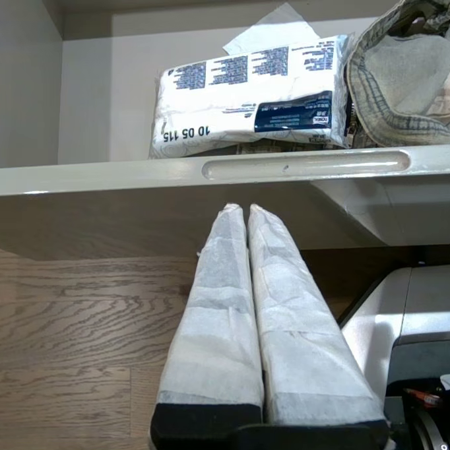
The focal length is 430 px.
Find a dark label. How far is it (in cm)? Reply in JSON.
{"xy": [299, 114], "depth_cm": 39.3}
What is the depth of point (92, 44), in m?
0.53
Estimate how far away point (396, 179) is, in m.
0.26
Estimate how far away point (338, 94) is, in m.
0.39
